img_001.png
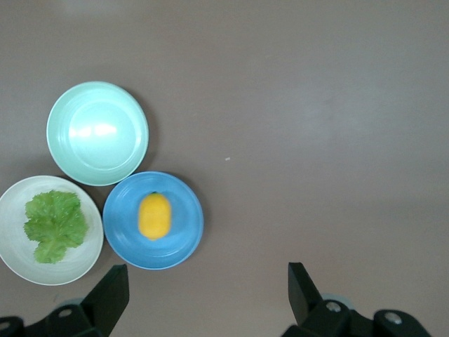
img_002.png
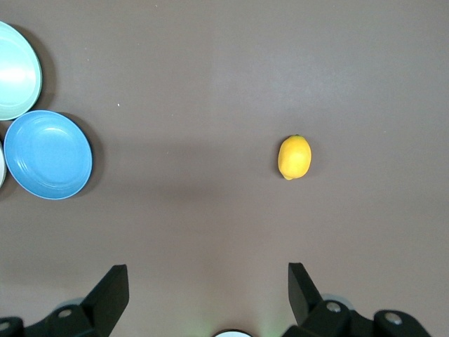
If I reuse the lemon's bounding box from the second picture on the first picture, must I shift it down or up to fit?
down
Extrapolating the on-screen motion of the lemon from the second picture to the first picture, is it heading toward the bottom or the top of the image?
the bottom
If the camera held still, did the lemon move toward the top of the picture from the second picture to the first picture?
no
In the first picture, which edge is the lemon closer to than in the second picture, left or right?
left
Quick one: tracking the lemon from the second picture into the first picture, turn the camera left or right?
left
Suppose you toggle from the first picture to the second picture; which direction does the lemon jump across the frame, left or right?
right
